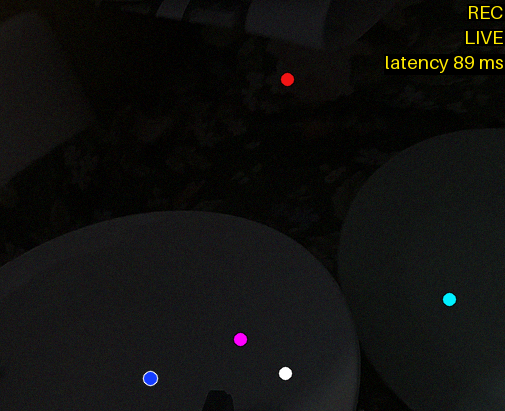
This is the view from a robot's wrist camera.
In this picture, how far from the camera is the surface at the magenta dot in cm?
13

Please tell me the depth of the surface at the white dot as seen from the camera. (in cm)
12

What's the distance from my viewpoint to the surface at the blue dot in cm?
14

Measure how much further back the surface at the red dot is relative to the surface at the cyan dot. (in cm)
8

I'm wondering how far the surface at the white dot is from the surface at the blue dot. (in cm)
5

